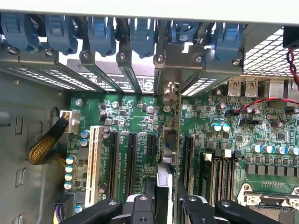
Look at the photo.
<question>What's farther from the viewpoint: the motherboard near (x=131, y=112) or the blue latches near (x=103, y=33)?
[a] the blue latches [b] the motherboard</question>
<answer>[b]</answer>
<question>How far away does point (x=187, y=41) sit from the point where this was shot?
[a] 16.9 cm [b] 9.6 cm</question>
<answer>[b]</answer>
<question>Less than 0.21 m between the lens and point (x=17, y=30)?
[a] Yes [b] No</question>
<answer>[a]</answer>
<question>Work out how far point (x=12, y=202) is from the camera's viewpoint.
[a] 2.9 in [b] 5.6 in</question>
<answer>[b]</answer>
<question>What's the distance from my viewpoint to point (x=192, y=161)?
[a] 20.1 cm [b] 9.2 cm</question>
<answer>[a]</answer>
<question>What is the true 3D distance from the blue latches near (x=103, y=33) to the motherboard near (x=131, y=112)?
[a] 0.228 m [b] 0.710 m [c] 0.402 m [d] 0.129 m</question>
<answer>[d]</answer>
